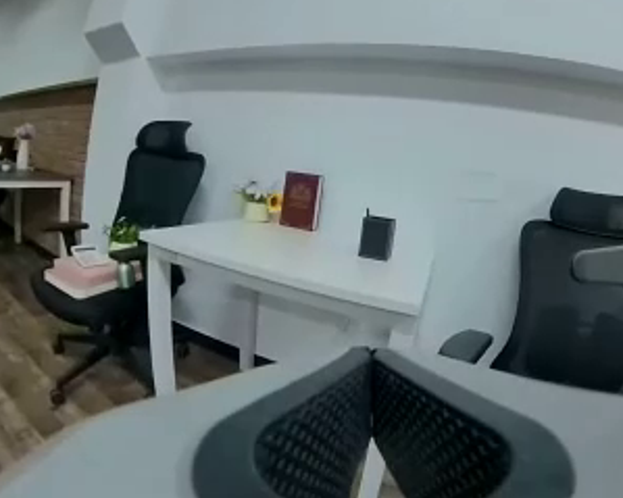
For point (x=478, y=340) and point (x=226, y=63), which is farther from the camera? point (x=226, y=63)
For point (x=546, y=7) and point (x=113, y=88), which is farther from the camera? point (x=113, y=88)
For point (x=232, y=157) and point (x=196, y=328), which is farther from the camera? point (x=196, y=328)
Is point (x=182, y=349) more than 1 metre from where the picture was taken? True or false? True
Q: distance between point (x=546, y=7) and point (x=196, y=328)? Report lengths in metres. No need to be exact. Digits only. 2.1
